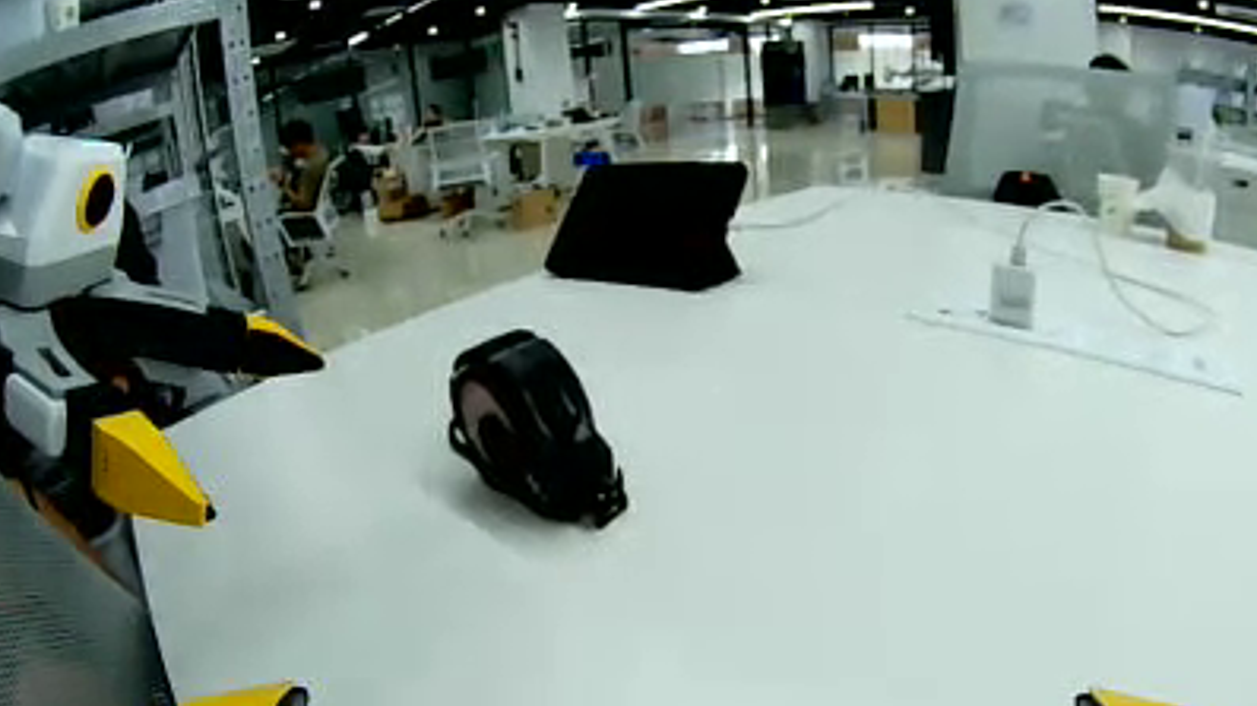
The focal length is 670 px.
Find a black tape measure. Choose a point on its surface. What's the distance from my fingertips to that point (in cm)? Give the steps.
Where the fingertips would meet: pixel (712, 676), depth ≈ 12.5 cm
Black tape measure: pixel (527, 432), depth ≈ 31.9 cm
Forward = object depth - fingertip depth = 31.9 - 12.5 = 19.4 cm
Right of the fingertips ≈ -8.4 cm
Down from the fingertips ≈ -3.2 cm
Straight-line distance = sqrt(forward^2 + right^2 + down^2) = sqrt(19.4^2 + (-8.4)^2 + (-3.2)^2) = 21.4 cm
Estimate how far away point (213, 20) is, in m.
0.728
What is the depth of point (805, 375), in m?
0.469
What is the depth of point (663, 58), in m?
5.001
